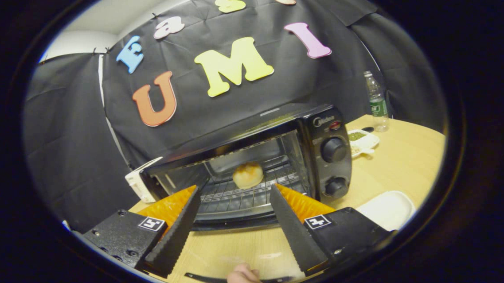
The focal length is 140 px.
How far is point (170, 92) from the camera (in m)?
0.69
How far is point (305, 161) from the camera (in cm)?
18.5
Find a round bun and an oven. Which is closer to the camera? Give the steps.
Round bun: pixel (248, 172), depth: about 35.6 cm
Oven: pixel (307, 135), depth: about 16.2 cm
Comparison: 16.2 < 35.6
Answer: oven
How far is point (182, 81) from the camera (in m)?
0.68
